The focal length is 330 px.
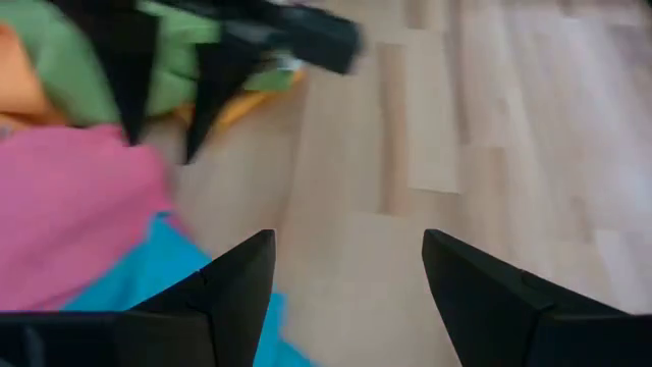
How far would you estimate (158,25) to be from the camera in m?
0.169

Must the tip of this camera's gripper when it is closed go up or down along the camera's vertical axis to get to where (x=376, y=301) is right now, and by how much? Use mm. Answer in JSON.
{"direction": "down", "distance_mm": 56}

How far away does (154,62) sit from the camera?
0.571ft

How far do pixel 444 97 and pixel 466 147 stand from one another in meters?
0.057

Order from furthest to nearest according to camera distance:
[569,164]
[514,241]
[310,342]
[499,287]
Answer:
[569,164] → [514,241] → [310,342] → [499,287]

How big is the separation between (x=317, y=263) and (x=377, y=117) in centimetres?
14.0

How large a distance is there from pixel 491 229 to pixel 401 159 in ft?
0.276

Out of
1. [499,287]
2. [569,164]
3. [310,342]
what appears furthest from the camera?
[569,164]

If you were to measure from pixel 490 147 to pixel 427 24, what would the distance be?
167mm

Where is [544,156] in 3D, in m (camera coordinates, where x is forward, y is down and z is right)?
(0.273, -0.024, 0.182)

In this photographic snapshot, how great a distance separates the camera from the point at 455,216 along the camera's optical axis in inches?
9.57

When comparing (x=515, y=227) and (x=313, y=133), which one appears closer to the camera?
(x=515, y=227)

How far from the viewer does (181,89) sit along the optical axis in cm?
26.2

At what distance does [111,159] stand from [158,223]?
0.062 m

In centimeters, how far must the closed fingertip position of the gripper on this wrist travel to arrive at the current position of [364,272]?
11.9

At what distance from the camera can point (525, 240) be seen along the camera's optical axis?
234mm

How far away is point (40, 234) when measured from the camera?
18.1 cm

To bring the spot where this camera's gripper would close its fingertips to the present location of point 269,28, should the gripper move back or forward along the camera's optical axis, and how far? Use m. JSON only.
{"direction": "forward", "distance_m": 0.030}

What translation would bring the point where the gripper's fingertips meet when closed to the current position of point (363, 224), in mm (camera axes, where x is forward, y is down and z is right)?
(129, 10, 16)

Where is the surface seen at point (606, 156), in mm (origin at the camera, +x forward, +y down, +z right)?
(274, -24, 236)

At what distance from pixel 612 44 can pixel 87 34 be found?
0.471 meters

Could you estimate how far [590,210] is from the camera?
0.814 feet

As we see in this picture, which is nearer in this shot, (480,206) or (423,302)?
(423,302)

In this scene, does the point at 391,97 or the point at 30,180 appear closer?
the point at 30,180

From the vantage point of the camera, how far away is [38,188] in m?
0.199

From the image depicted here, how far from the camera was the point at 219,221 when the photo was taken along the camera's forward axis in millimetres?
237

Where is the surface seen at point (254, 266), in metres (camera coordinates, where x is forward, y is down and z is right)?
(0.081, 0.020, -0.018)
